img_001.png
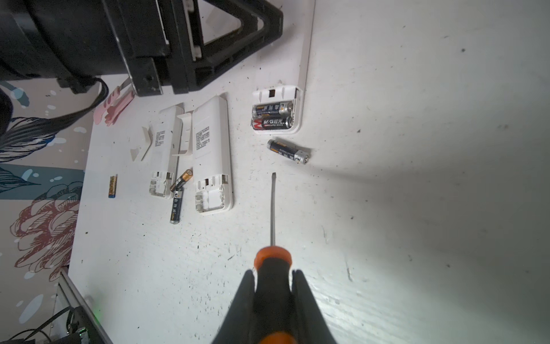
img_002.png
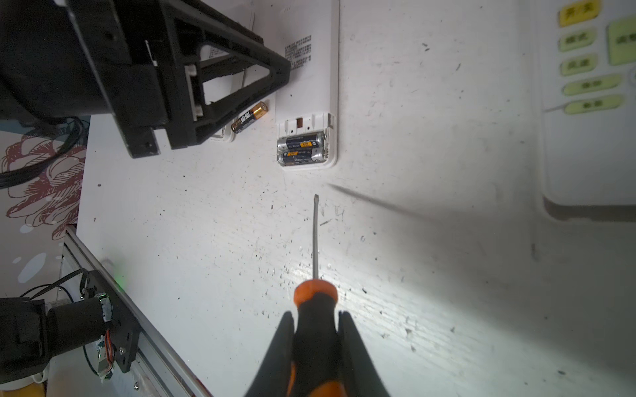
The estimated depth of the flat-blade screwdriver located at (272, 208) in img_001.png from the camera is 17 centimeters.
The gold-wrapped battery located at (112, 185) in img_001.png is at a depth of 41 centimeters.
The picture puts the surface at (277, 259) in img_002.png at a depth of 20 centimeters.
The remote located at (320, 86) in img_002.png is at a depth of 16 centimeters.
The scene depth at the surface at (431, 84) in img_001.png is 13 centimeters.
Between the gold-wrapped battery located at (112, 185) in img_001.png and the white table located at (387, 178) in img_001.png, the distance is 50 centimeters.
